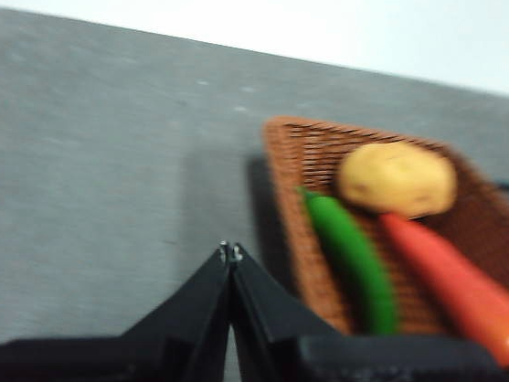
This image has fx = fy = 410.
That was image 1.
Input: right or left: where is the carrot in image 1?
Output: Right.
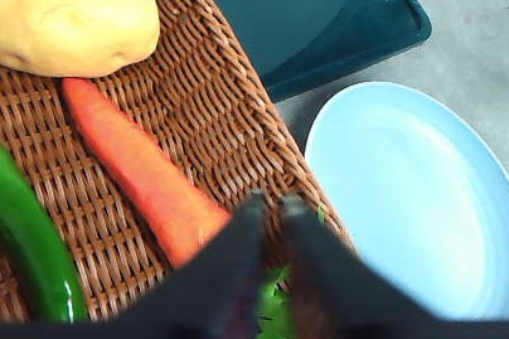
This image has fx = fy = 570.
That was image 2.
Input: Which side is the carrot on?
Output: Left.
